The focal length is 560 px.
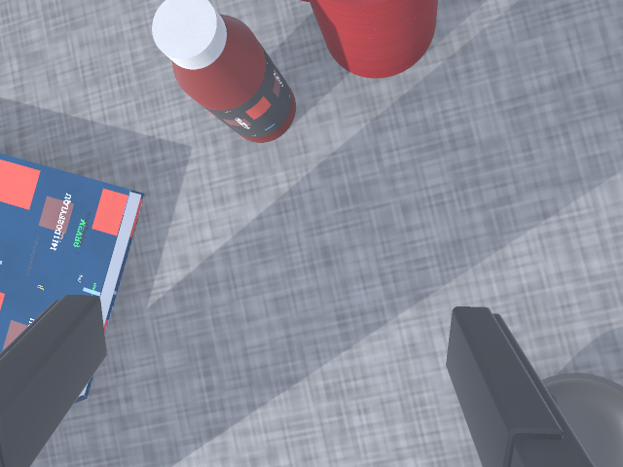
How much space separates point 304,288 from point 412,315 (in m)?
0.070

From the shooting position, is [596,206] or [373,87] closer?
[596,206]

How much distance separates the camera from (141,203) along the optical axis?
0.381 metres

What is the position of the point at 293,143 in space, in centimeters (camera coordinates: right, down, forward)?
(-1.2, -5.9, 36.6)

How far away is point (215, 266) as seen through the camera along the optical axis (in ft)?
1.213

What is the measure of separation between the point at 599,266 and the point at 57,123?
36.7 cm

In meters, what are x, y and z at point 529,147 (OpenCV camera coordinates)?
(0.132, -0.052, 0.339)

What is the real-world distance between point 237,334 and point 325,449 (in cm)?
9.1

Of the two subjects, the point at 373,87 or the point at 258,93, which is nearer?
the point at 258,93

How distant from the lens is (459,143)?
1.137ft

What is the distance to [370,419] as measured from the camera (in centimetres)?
34.5

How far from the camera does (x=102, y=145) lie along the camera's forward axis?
39.0 cm

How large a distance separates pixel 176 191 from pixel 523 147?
0.733 feet

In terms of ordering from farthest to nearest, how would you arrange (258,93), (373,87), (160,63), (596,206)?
(160,63), (373,87), (596,206), (258,93)

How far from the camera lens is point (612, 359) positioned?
1.059 feet

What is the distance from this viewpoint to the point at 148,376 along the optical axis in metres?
0.373

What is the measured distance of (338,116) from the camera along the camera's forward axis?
361mm
